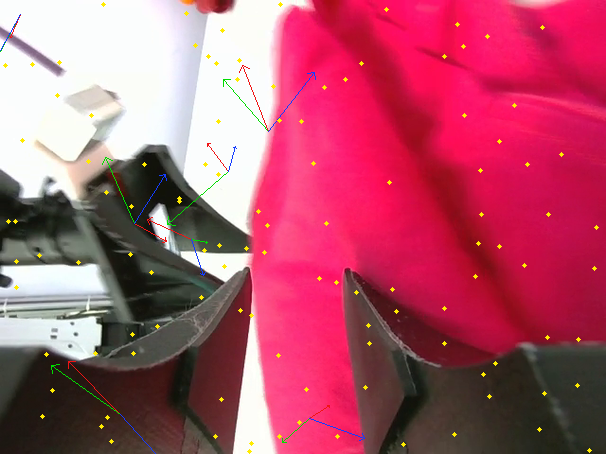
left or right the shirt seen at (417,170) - right
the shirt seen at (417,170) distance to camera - 14.1cm
